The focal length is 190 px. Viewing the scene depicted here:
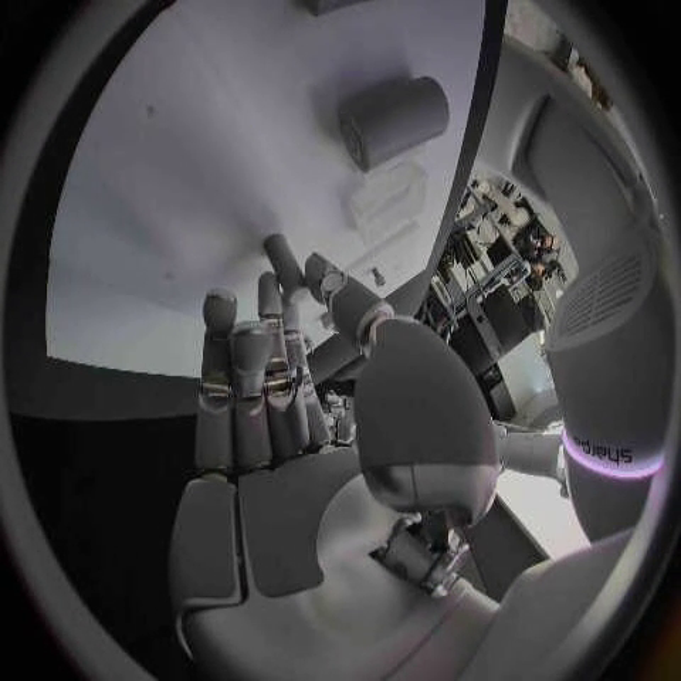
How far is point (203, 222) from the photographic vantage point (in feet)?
0.284

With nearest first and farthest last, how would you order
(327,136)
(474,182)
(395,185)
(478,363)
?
(327,136) → (395,185) → (478,363) → (474,182)

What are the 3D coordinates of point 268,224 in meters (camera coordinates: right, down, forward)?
(-0.046, -0.063, 0.118)

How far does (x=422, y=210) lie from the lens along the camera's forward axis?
19.7 centimetres

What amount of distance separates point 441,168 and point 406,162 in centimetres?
6.0

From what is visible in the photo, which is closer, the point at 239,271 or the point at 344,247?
the point at 239,271

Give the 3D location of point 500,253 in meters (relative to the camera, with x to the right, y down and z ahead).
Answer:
(1.269, -0.533, 1.088)

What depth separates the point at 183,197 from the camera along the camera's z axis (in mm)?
69

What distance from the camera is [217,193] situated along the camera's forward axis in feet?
0.264

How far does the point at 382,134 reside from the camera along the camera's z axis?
76 millimetres

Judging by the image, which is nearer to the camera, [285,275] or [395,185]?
[285,275]

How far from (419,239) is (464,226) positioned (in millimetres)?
1118

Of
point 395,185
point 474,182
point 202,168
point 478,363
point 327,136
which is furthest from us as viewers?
point 474,182

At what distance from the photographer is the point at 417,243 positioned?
25.7 cm

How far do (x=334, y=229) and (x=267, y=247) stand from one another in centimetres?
6.6

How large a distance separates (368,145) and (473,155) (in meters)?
0.190

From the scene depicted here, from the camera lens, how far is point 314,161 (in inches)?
3.94

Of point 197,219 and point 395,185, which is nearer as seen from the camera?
point 197,219

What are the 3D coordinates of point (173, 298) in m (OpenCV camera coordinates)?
(-0.120, -0.024, 0.110)

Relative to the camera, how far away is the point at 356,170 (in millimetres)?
121

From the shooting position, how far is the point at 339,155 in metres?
0.105

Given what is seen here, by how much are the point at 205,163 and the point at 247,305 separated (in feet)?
0.381

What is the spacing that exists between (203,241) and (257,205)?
39 millimetres
